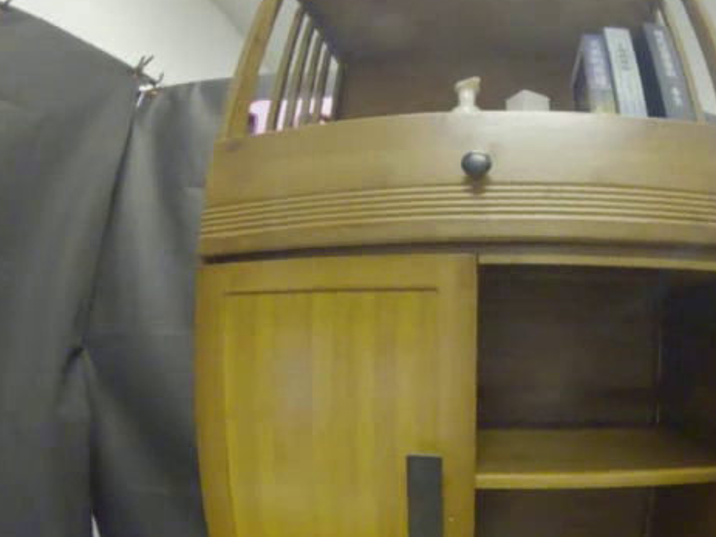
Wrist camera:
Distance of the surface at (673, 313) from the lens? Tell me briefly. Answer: About 60.7 cm.
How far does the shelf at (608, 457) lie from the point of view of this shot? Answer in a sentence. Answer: The depth is 44.0 cm.
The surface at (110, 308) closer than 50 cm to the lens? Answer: no
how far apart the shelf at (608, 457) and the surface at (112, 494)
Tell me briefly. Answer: approx 114.8 cm
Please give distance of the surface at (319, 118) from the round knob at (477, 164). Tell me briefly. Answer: Around 53.3 cm, point to point.
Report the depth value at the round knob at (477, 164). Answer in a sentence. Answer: That's 43.3 cm.
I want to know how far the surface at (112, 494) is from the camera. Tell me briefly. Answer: About 101.8 cm from the camera.
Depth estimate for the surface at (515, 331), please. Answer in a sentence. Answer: The depth is 74.0 cm.
